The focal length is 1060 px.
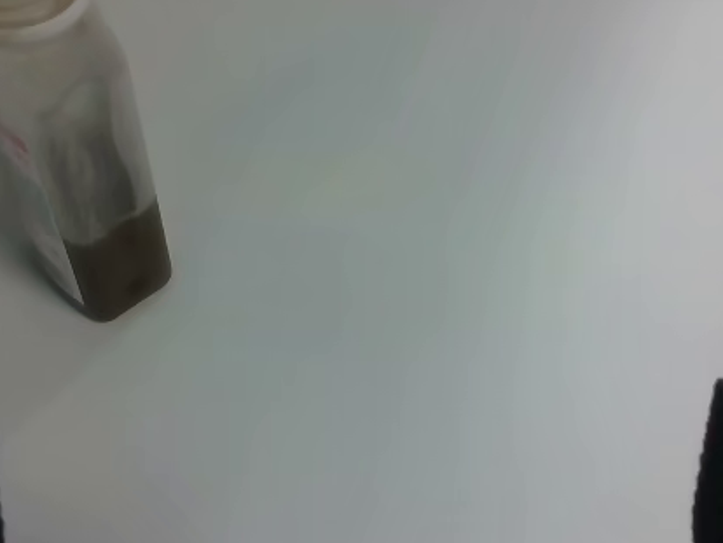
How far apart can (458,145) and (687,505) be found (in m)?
0.179

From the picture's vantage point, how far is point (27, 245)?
425 mm

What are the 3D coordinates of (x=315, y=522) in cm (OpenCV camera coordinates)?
(-1.6, 8.6, 36.8)

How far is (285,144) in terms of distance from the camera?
46.7 cm

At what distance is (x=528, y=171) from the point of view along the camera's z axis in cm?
46.6

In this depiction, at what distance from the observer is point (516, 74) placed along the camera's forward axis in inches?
19.72

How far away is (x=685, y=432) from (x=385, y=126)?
0.597 ft

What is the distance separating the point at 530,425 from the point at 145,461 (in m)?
0.139

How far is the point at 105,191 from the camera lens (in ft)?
1.185

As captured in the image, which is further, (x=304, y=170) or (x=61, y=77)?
(x=304, y=170)

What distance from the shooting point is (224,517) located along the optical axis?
36.6 cm

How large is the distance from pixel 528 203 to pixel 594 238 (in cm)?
3.1

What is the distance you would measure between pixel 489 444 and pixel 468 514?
0.092 ft

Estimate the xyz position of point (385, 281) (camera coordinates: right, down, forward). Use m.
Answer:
(0.009, 0.004, 0.428)

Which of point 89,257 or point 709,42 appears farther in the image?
point 709,42

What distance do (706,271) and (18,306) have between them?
275 mm

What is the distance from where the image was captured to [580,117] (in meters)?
0.487

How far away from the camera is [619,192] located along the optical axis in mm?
463

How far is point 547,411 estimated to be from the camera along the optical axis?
398 millimetres

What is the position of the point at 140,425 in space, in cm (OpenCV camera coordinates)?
(-7.9, 5.5, 38.4)
